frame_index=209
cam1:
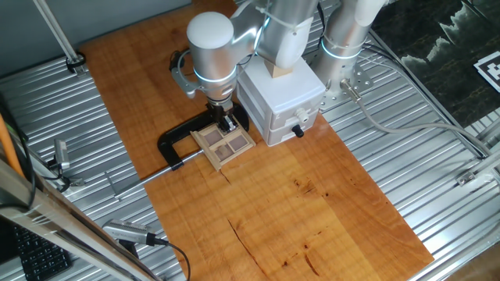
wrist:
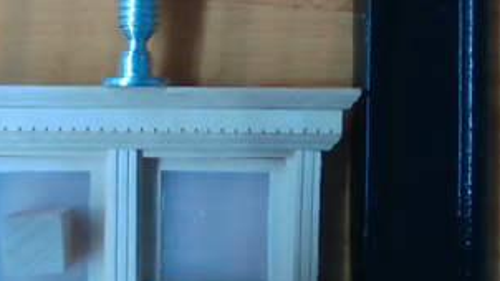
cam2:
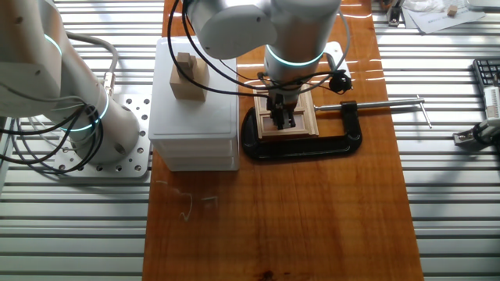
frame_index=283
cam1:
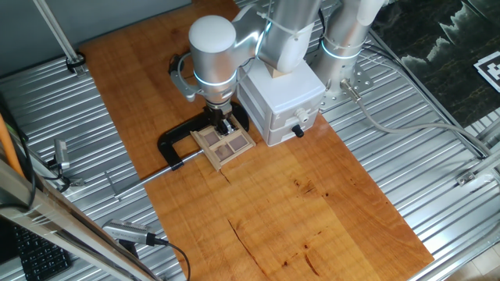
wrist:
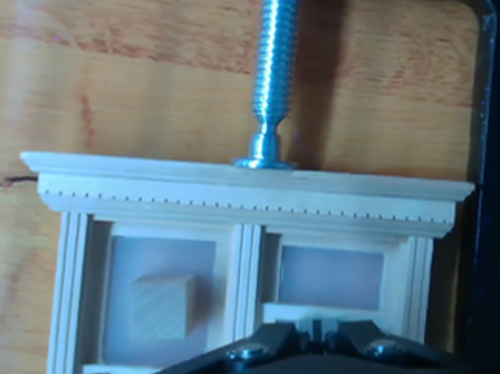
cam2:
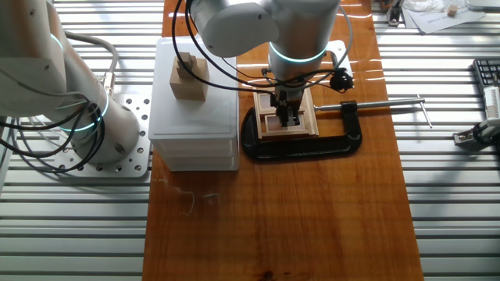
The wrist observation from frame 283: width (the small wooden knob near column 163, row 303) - 2.1 cm
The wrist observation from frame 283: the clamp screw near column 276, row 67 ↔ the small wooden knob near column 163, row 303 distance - 9.4 cm
